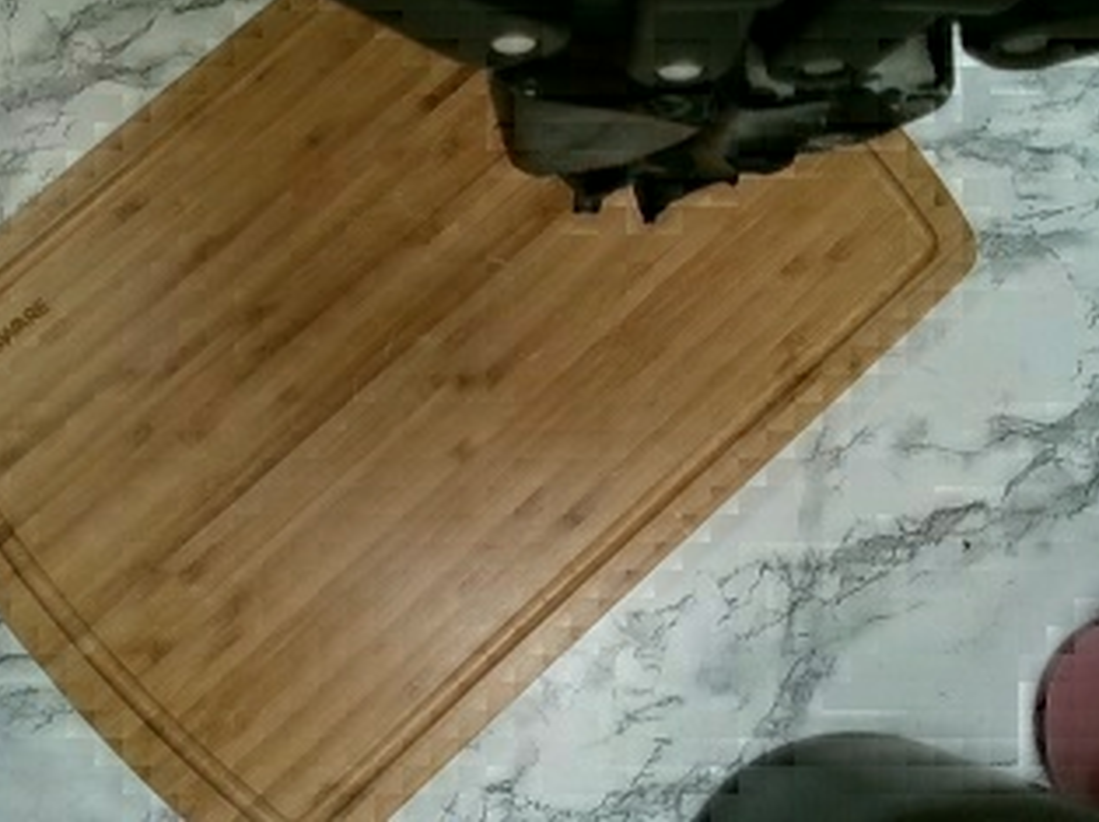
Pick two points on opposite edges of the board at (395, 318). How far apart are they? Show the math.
Actual size ≈ 29.2 cm
Endpoints: (182, 81), (631, 580)
Size in pixels = √((631 - 182)² + (580 - 81)²) = 671 px
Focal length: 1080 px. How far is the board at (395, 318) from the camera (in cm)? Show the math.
Distance = focal length × actual size / size in pixels = 1080 × 29.2 / 671 = 47.0 cm
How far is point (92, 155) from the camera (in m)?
0.48
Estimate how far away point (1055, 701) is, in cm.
44.7
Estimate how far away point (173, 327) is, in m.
0.46
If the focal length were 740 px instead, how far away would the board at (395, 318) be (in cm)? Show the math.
Distance = focal length × actual size / size in pixels = 740 × 29.2 / 671 = 32.2 cm
